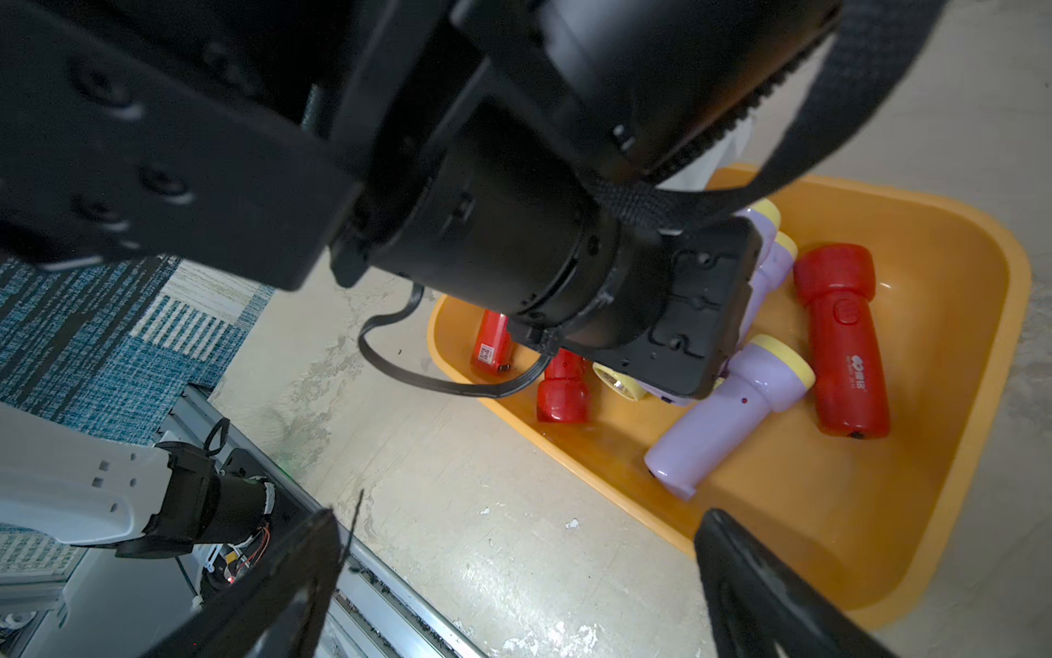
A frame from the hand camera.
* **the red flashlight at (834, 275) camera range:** 26.2 centimetres
